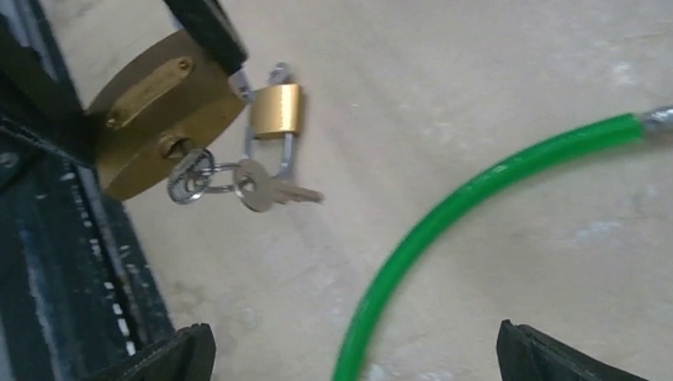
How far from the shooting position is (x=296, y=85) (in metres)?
0.338

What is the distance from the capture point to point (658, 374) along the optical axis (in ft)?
0.697

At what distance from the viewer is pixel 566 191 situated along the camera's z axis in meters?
0.250

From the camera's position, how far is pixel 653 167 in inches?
9.23

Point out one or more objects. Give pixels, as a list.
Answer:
- green cable (423, 242)

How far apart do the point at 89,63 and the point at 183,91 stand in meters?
0.340

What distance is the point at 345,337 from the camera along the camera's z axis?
28.7 centimetres

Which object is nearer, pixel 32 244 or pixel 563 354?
pixel 563 354

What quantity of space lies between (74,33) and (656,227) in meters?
0.488

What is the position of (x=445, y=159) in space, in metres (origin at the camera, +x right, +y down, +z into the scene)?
(0.059, -0.016, 0.286)

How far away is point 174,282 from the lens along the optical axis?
359 mm

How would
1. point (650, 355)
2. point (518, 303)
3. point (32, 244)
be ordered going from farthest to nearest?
1. point (32, 244)
2. point (518, 303)
3. point (650, 355)

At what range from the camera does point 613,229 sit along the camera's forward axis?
0.774 feet

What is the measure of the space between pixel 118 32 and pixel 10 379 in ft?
0.940

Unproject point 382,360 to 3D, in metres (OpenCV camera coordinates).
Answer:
(0.024, 0.088, 0.273)

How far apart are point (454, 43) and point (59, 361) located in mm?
343

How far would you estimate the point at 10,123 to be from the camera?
6.99 inches

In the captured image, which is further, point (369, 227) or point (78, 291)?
point (78, 291)
